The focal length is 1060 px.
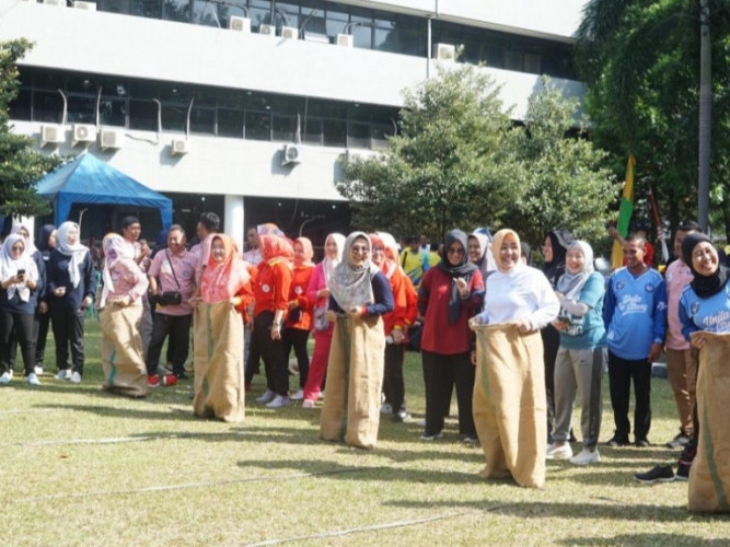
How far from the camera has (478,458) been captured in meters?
8.29

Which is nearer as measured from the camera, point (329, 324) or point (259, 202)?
point (329, 324)

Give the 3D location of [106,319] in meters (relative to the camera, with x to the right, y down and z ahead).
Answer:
(-2.82, 0.51, 11.52)

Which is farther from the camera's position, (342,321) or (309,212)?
(309,212)

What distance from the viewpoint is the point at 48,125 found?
91.6 ft

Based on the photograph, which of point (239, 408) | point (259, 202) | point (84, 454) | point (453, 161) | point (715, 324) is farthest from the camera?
point (259, 202)

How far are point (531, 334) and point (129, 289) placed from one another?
559cm

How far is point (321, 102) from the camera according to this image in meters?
33.1

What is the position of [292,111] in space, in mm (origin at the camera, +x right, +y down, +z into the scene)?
(-2236, -5032, 32677)

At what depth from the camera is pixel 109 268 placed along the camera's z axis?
38.1 ft

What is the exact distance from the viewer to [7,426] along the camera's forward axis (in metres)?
9.06

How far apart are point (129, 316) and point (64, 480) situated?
4703 mm

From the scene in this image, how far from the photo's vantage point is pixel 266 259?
11.4 metres

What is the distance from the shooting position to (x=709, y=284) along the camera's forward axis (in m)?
6.65

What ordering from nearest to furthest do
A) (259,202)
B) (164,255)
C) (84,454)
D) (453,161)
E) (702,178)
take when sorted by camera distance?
(84,454)
(164,255)
(702,178)
(453,161)
(259,202)

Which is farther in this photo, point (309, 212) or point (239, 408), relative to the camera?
point (309, 212)

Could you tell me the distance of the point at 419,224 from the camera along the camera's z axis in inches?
1087

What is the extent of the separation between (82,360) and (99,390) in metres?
0.96

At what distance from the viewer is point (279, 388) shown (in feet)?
36.9

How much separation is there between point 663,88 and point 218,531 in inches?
766

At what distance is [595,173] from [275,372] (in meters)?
20.5

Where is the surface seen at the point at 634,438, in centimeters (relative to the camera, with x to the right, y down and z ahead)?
(244, 149, 957)

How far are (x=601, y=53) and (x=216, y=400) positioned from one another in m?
13.0
